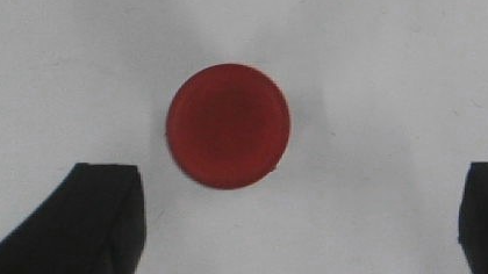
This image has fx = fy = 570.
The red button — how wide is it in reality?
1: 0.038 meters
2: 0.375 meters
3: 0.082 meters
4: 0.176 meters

1: 0.038 meters

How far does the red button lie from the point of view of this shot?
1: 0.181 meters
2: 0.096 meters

1: 0.181 meters

